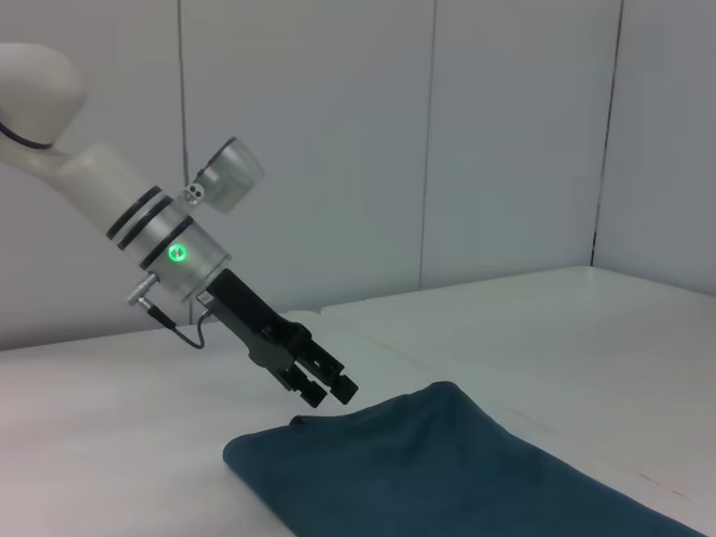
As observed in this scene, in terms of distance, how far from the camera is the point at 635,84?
1.192 m

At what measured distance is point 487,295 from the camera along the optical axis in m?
1.152

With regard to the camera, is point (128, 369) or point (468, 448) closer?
point (468, 448)

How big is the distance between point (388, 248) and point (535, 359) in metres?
0.326

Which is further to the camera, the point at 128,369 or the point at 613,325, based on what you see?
the point at 613,325

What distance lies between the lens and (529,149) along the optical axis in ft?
3.905

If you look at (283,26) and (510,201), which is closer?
(283,26)

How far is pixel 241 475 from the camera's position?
1.890ft

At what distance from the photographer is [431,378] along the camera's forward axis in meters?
0.799

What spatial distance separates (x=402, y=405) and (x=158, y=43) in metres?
0.512

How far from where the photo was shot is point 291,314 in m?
1.023

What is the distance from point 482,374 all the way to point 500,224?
45.0 centimetres

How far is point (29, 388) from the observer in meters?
0.742

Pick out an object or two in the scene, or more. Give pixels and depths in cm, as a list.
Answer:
- green light (176, 251): 53.3 cm
- shirt (461, 487): 57.7 cm

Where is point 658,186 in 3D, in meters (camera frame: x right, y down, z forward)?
(0.494, -0.135, 1.190)

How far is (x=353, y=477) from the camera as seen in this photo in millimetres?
580

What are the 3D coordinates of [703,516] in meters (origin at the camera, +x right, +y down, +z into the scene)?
(0.260, 0.186, 0.542)

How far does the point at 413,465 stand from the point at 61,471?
0.282 m
